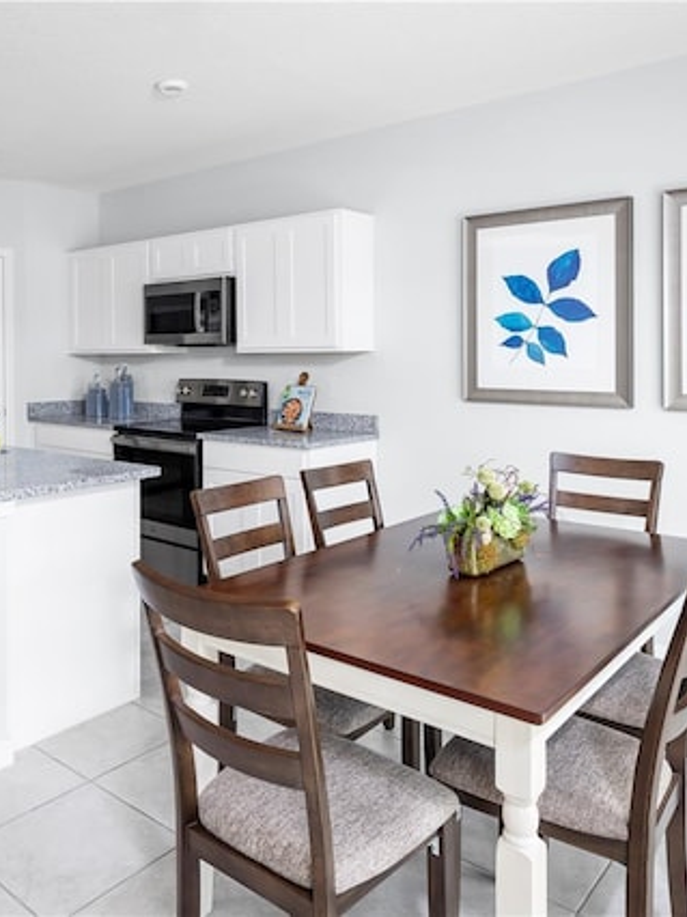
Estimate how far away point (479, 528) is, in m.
2.08
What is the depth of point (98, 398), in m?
5.73
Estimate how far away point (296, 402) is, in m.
4.56
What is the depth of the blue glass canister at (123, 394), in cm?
563.3
